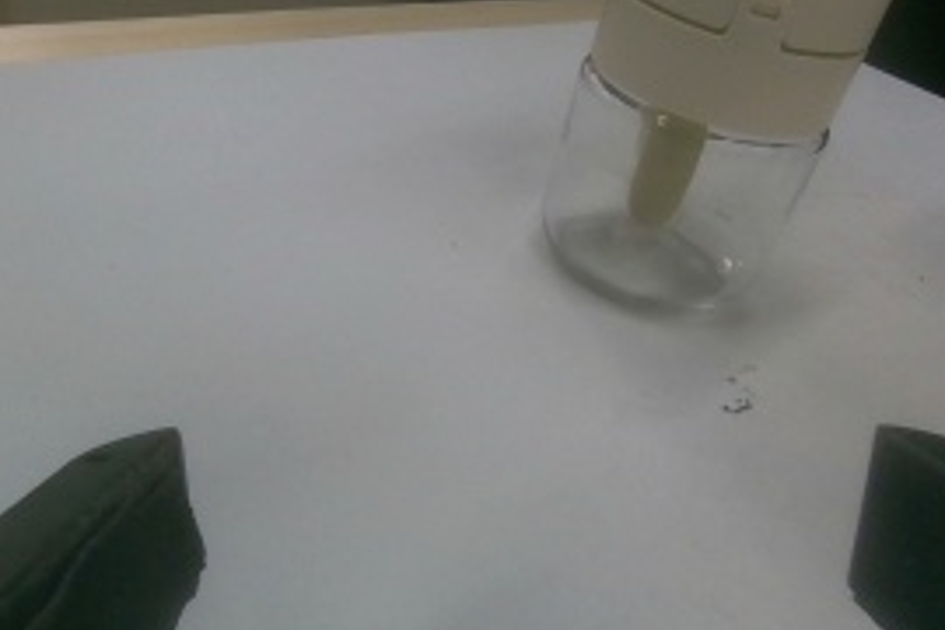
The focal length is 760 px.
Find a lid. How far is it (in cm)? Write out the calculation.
Position in the image: (740, 61)
Edge pixels: (596, 66), (859, 66)
Span in pixels = 859 - 596 = 263 px
Actual span ≈ 7.5 cm
Distance from the camera = focal length * actual span / span in pixels = 760 * 7.5 / 263 = 21.7 cm
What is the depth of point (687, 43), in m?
0.21
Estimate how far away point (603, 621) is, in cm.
17.8
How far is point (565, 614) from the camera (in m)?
0.18
